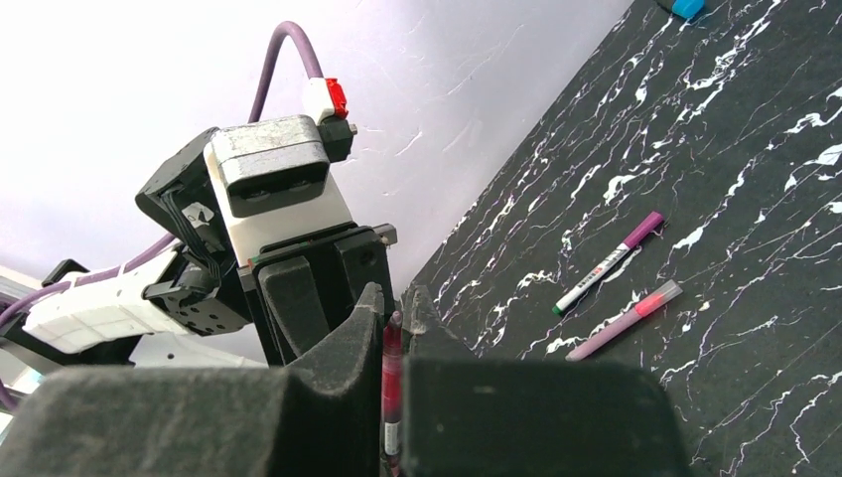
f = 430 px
Query: Suppose the gripper grabbed at its current spot and missed the pink pen seen at x=667, y=292; from the camera's view, was the pink pen seen at x=667, y=292 to the left or right of the miss? Return JSON.
Result: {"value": "right"}
Query: Taking leftward in the camera view as positive, is the sideways position of the magenta pen seen at x=653, y=221 minus that of the gripper positive or negative? Return JSON.
Result: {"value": "negative"}
